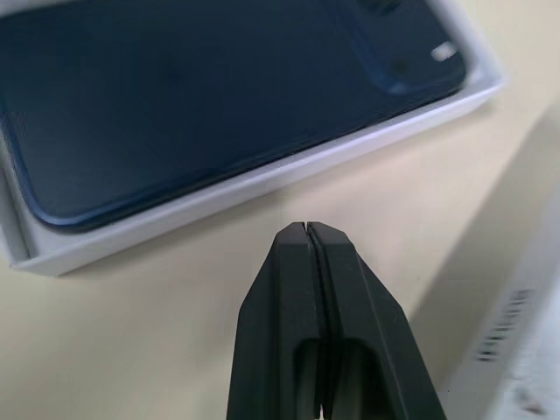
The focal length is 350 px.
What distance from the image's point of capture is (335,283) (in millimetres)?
66

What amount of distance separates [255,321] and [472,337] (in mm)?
92

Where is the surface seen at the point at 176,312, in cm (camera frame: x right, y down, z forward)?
(-3.1, 3.3, 10.9)

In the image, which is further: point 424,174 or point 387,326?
point 424,174

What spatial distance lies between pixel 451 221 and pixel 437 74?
2.30 inches

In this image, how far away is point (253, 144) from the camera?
0.377 ft

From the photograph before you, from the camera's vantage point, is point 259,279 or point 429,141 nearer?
point 259,279

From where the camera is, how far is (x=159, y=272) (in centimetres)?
11.1

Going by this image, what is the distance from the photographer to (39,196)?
102 millimetres

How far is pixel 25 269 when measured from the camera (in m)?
0.096

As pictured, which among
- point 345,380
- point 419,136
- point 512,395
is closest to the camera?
point 345,380

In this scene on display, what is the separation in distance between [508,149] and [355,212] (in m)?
0.076

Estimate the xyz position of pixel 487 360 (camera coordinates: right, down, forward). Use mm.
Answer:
(68, 48, 109)

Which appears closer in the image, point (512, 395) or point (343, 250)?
point (343, 250)

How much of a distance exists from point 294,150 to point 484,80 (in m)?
0.092

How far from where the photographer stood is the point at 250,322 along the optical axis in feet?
0.208

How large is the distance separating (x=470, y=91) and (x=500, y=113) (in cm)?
1.9

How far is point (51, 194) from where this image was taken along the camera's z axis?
10.2 cm

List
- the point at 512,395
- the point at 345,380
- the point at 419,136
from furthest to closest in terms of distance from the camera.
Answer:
the point at 419,136 > the point at 512,395 > the point at 345,380

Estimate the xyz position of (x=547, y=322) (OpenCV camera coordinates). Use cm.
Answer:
(9.1, 3.7, 11.3)

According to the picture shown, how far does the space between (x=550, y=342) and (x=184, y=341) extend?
11.8 centimetres

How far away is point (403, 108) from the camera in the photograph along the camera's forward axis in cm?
12.9

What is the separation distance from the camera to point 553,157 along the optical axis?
5.71 inches
